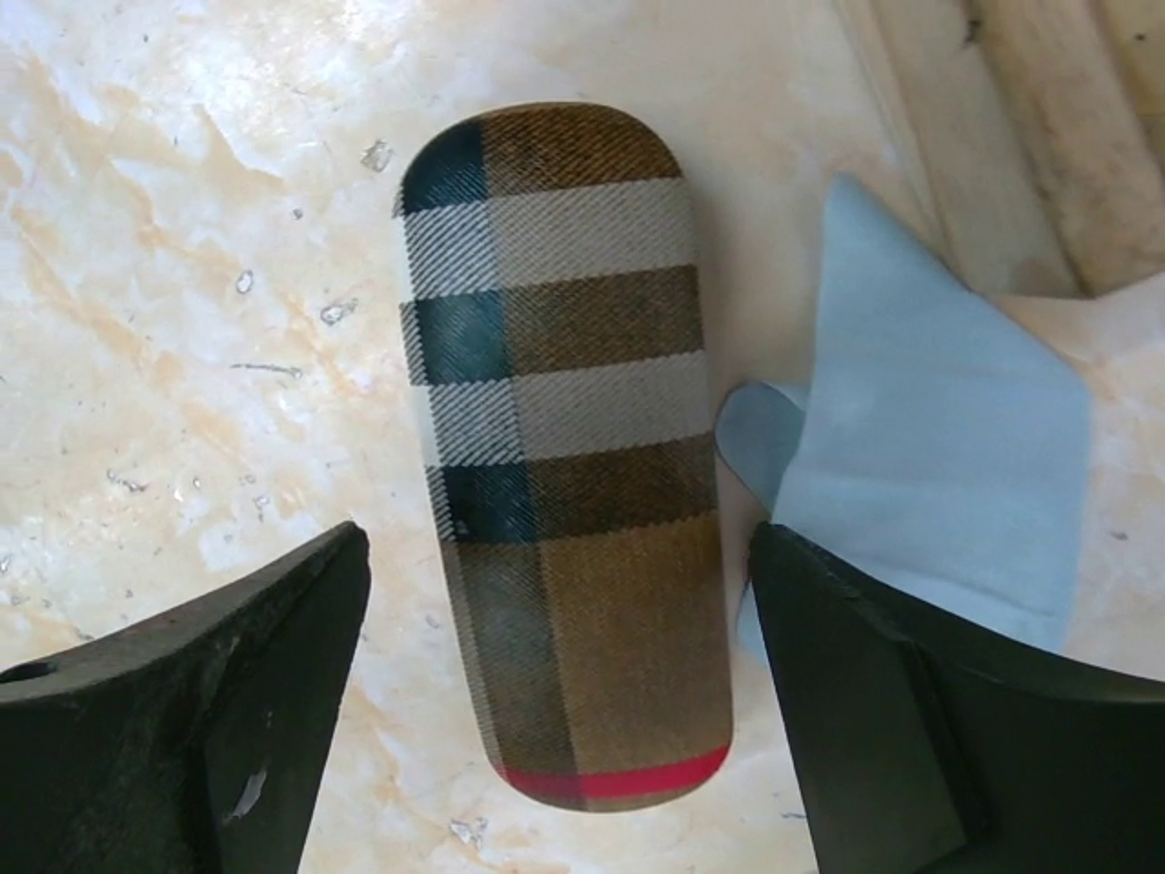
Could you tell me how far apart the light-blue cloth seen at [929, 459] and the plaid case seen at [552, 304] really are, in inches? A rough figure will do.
4 inches
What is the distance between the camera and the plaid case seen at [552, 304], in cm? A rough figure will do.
13 centimeters
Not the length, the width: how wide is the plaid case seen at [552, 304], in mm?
57 millimeters
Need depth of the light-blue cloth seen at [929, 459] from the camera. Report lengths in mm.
157 millimeters
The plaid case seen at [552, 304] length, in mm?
152 millimeters
